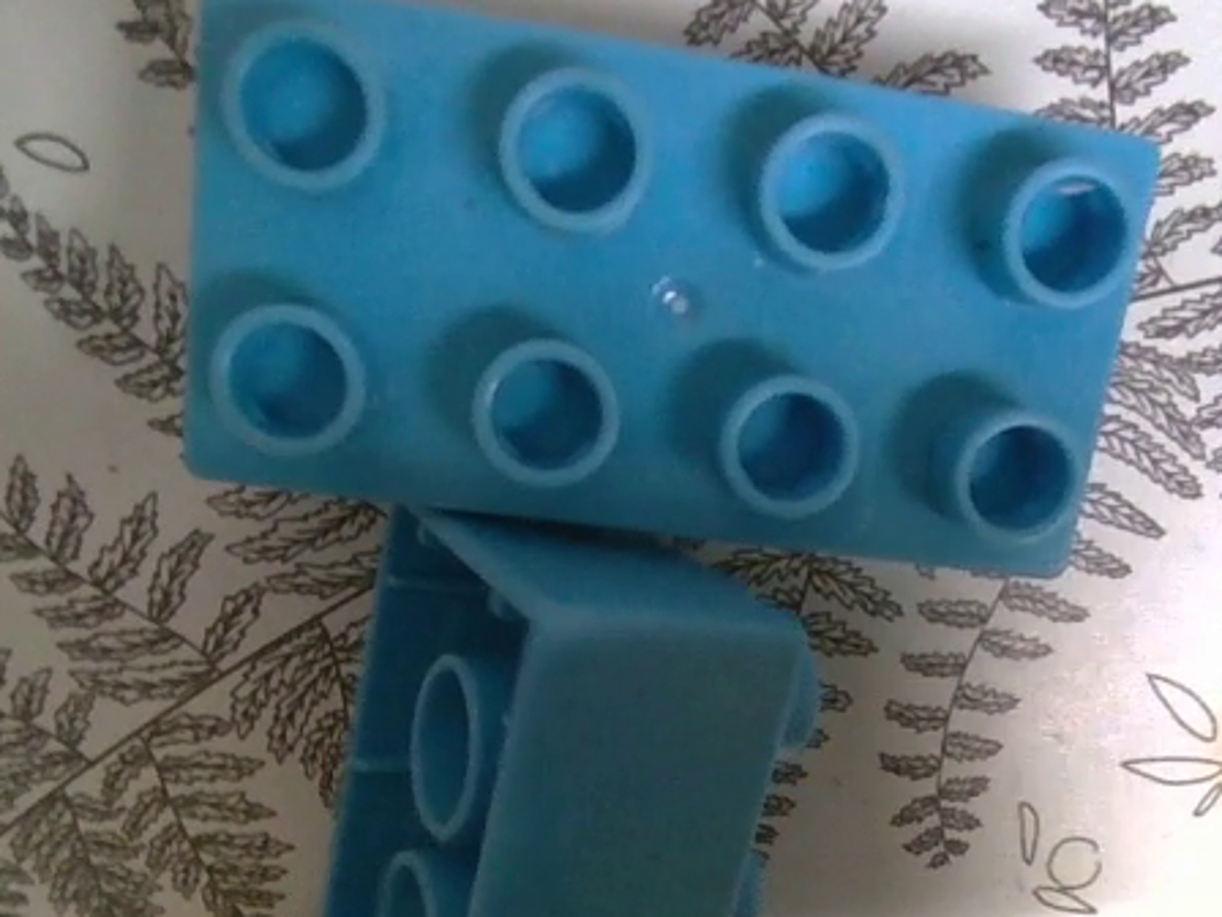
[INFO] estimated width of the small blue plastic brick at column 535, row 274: 3.0 cm.
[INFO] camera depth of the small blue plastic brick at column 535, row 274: 6.7 cm.
